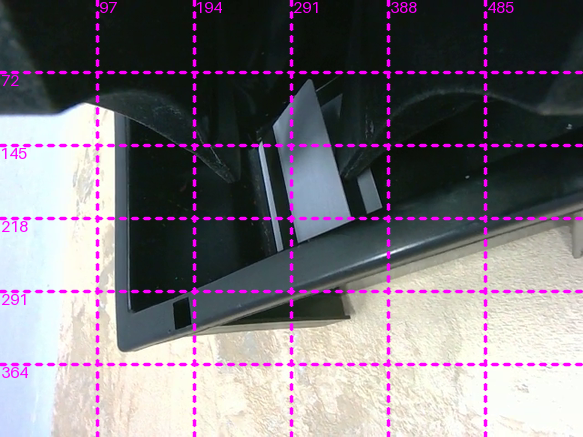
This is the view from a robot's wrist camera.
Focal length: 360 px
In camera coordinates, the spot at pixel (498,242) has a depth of 116 mm.
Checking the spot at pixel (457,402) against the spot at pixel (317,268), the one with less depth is the spot at pixel (317,268).
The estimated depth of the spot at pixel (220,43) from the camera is 108 mm.
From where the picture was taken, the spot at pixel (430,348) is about 125 mm away.
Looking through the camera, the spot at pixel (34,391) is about 320 mm away.
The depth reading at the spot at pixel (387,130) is 90 mm.
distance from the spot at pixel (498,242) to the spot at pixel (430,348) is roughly 43 mm
